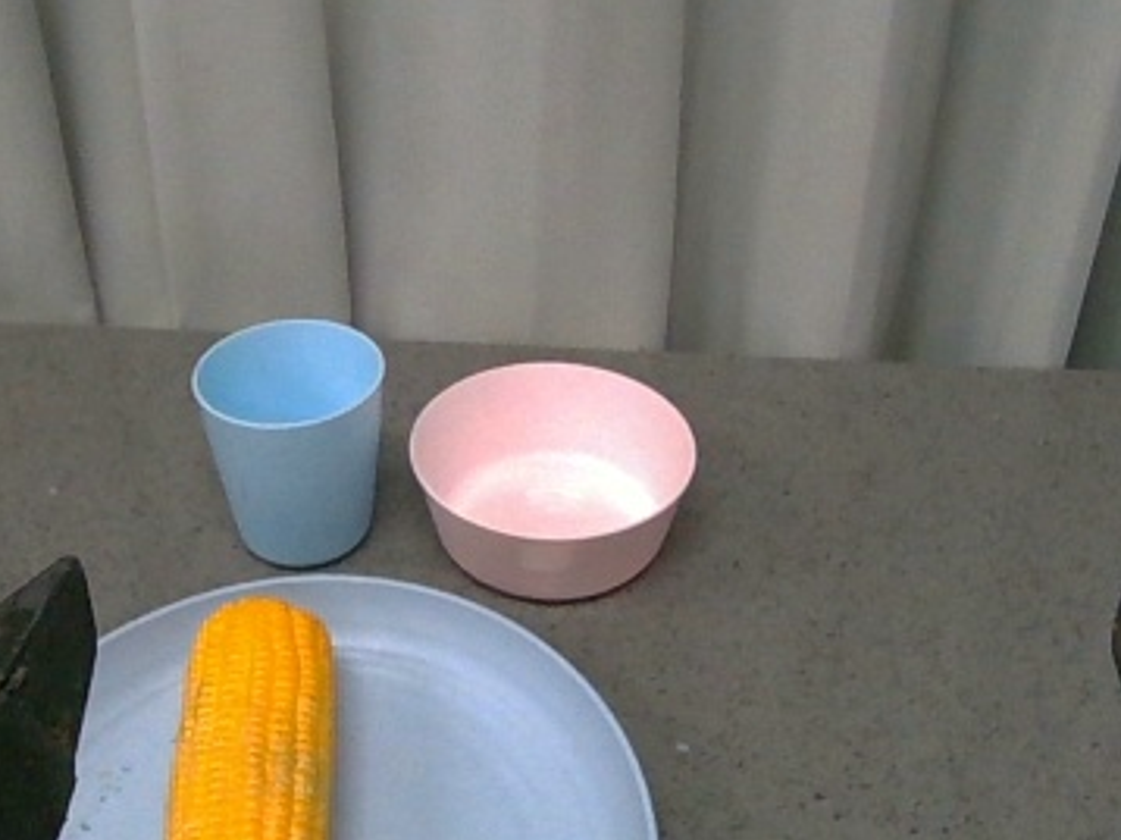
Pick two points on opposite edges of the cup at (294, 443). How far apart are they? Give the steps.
True size ≈ 6.5 cm
Edges: (211, 443), (377, 443)
Size in pixels = 377 - 211 = 166 px
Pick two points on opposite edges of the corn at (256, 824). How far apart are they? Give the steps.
True size ≈ 4.8 cm
Edges: (166, 819), (326, 828)
Size in pixels = sqrt((326 - 166)^2 + (828 - 819)^2) = 160 px
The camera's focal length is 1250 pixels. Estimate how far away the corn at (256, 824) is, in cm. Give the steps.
Distance from the camera = focal length * true size / size in pixels = 1250 * 4.8 / 160 = 37.5 cm
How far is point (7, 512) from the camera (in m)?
0.558
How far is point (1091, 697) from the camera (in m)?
0.462
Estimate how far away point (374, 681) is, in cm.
46.1
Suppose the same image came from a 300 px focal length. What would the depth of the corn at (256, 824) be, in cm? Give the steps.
Distance from the camera = focal length * true size / size in pixels = 300 * 4.8 / 160 = 9.0 cm
